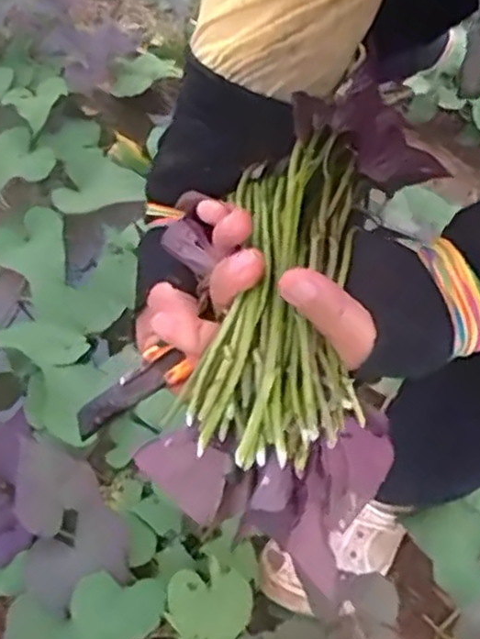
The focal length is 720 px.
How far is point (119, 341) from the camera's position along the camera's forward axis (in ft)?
3.002

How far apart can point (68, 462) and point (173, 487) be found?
0.343 m

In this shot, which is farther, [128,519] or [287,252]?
[128,519]

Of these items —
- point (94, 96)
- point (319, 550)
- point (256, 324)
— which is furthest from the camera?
point (94, 96)

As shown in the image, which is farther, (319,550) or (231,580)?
(231,580)

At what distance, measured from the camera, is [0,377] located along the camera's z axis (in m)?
1.110

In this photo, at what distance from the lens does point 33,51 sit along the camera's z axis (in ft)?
3.795

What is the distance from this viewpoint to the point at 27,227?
0.981 meters

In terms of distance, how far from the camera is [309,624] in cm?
64.0

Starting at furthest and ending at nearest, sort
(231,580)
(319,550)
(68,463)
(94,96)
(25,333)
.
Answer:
(94,96)
(25,333)
(68,463)
(231,580)
(319,550)

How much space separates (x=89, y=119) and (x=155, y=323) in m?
0.865

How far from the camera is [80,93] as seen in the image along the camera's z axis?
1114 mm

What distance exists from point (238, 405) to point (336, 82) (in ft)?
0.719

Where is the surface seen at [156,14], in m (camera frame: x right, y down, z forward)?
(-0.176, -0.644, 1.469)

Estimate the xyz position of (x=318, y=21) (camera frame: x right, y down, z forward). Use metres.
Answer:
(0.045, -0.173, 0.412)

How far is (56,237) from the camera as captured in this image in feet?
3.243

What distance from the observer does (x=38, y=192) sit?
111.2cm

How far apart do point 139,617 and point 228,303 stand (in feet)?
1.209

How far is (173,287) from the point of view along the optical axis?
1.427 ft

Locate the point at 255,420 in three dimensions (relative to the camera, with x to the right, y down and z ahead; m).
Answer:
(0.007, 0.048, 0.355)

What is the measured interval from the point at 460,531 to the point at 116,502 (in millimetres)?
353

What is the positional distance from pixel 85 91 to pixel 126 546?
2.383 ft

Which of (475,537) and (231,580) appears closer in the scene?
(231,580)
